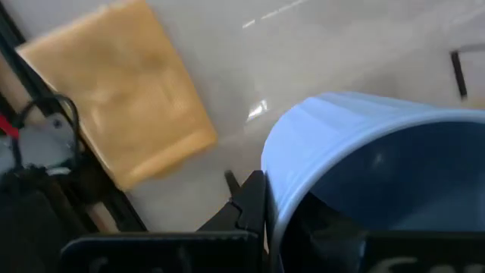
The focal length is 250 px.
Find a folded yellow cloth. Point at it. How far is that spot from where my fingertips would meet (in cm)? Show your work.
Where the fingertips would meet: pixel (267, 181), depth ≈ 11.0 cm
Folded yellow cloth: pixel (122, 99), depth ≈ 30.3 cm
Ahead = object depth − fingertip depth = 30.3 − 11.0 = 19.3 cm
Right of the fingertips ≈ -16.2 cm
Down from the fingertips ≈ -6.8 cm
Total distance = √(ahead² + right² + down²) = √(19.3² + (-16.2)² + (-6.8)²) = 26.1 cm
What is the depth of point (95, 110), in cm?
29.7
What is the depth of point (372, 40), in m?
0.398
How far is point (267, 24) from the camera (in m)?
0.352
